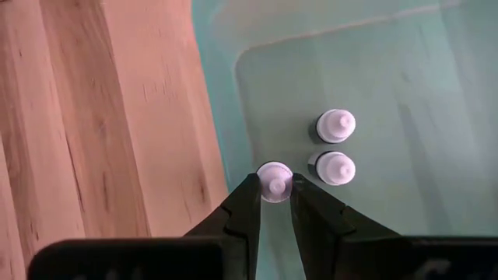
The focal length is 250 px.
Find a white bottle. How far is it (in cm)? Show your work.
Location: (336, 123)
Endpoints: (321, 139), (349, 112)
Span in the image = √((349 - 321)² + (139 - 112)²) = 39 px
True span ≈ 2.1 cm
Depth = focal length × true span / span in the image = 250 × 2.1 / 39 = 13.5 cm
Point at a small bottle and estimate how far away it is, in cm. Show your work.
Location: (331, 166)
Endpoints: (331, 152), (331, 185)
Span in the image = 185 - 152 = 33 px
True span ≈ 1.8 cm
Depth = focal length × true span / span in the image = 250 × 1.8 / 33 = 13.6 cm
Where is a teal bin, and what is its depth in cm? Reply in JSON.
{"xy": [391, 59], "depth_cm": 16.7}
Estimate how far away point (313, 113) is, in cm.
16.8
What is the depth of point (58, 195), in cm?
17.1
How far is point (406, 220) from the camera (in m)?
0.163
